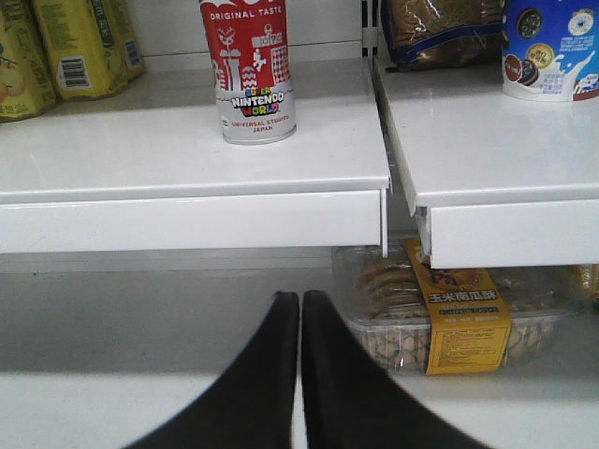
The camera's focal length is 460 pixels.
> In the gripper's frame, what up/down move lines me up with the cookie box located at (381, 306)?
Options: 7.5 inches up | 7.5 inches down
7.5 inches down
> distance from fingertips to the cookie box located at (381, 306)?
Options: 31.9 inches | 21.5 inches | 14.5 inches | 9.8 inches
14.5 inches
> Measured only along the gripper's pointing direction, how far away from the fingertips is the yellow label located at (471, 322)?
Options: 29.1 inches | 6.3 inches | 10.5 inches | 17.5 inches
10.5 inches
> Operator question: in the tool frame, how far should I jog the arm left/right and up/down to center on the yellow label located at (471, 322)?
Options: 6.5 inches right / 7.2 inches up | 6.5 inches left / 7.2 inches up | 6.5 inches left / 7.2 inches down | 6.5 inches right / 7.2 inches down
6.5 inches right / 7.2 inches down
